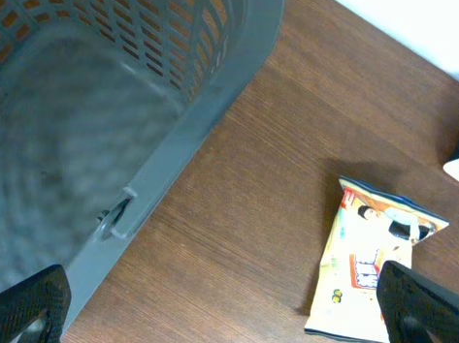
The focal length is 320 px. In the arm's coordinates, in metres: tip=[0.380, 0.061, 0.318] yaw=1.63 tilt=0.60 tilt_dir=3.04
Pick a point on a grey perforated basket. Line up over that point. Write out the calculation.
Grey perforated basket: at (80, 86)
Going straight down, the gripper lands at: (198, 227)
Offset right in the picture ~ -0.152 m
Offset up in the picture ~ 0.174 m
Picture right, in the arm's axes = (cos(yaw), sin(yaw)) = (cos(1.63), sin(1.63)) = (-0.059, 0.998)
Picture up, in the arm's axes = (-sin(yaw), cos(yaw)) = (-0.998, -0.059)
Move = offset right * picture right + offset up * picture up = -0.152 * (-0.059, 0.998) + 0.174 * (-0.998, -0.059) = (-0.165, -0.162) m
Target = tip + move = (0.380, 0.061) + (-0.165, -0.162) = (0.215, -0.101) m
Distance to move = sqrt((-0.165)**2 + (-0.162)**2) = 0.231 m
Lined up before moving (within 0.02 m)? 0.231 >= 0.02, so no
